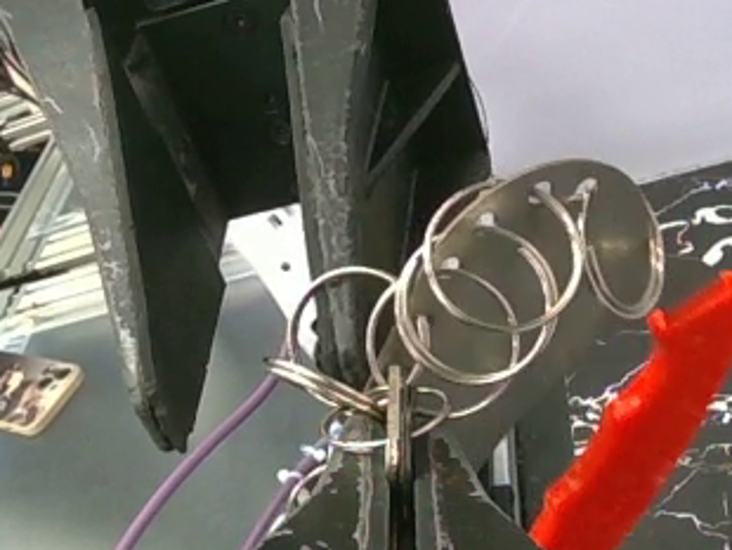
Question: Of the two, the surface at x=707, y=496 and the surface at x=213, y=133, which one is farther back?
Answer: the surface at x=707, y=496

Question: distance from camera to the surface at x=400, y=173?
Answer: 17.9 centimetres

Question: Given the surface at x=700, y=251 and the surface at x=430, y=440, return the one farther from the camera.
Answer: the surface at x=700, y=251

